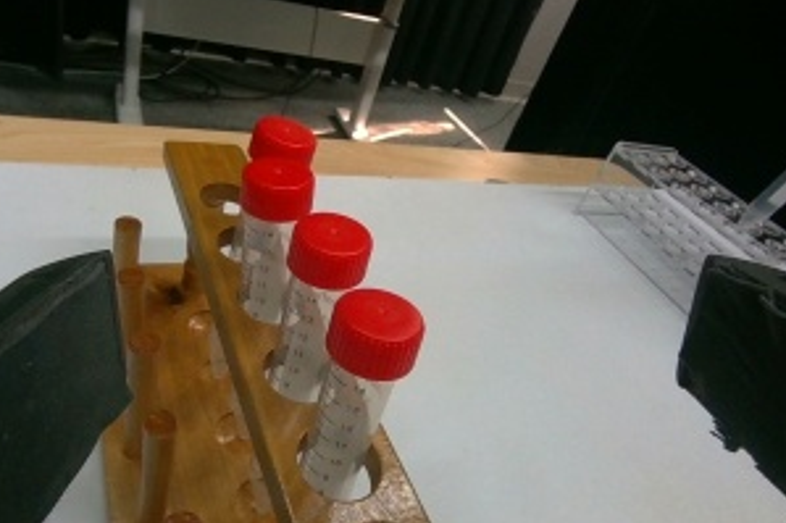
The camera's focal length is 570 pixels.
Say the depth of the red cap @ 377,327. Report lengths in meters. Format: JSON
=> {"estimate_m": 0.123}
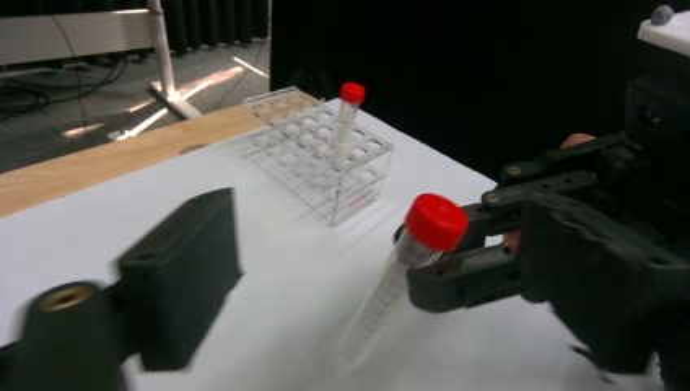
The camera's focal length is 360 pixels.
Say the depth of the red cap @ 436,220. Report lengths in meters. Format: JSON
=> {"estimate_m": 0.121}
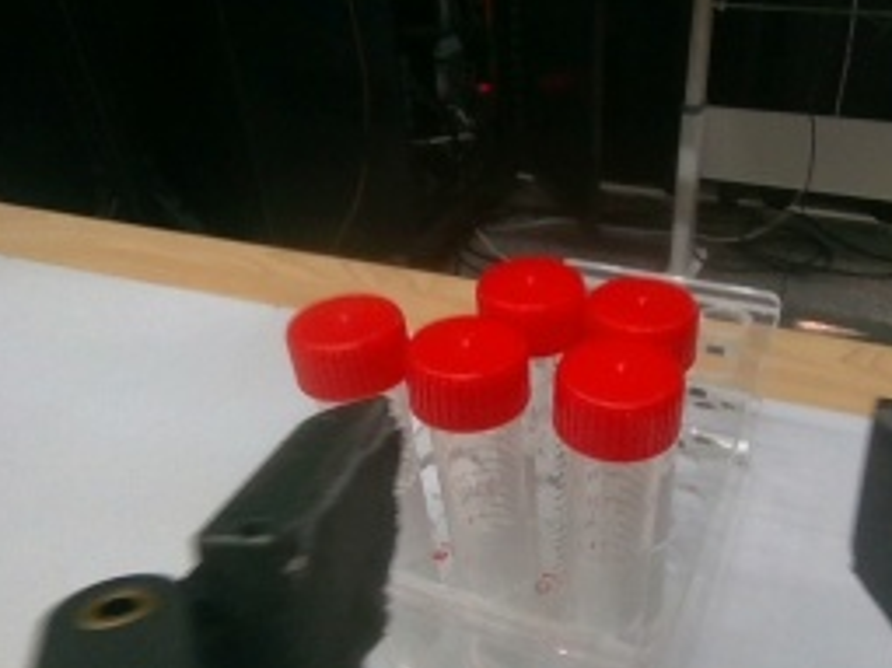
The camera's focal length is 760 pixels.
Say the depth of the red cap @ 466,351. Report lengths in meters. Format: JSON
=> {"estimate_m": 0.125}
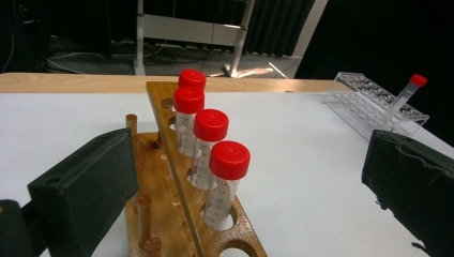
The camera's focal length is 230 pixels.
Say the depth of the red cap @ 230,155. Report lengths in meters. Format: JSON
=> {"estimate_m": 0.119}
